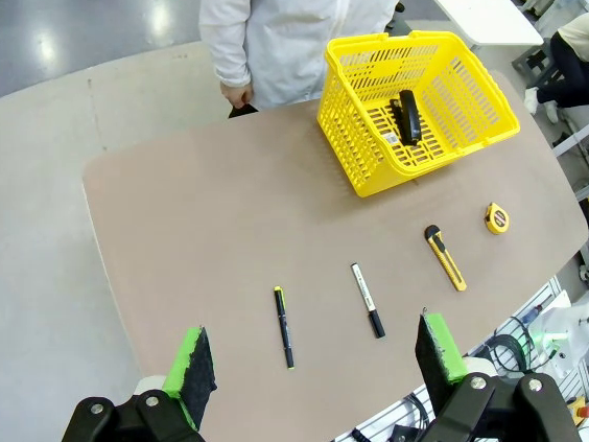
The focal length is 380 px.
Quick one: depth of the pen at (284, 327) in cm?
59 centimeters

How far does the point at (24, 392) lie from the point of view of this shot in cm?
107 centimeters

How far away from the viewer does the point at (48, 438) sit in cm?
103 centimeters

Identify whichever of the point at (344, 335) and the point at (48, 277) lies farther from the camera.
The point at (48, 277)

What is the distance between the camera and the point at (584, 114) in cm?
278 centimeters

Estimate the camera's range to the point at (17, 431). In cm, please.
100 centimeters

The point at (39, 298) is how far from the camera in cm?
121 centimeters

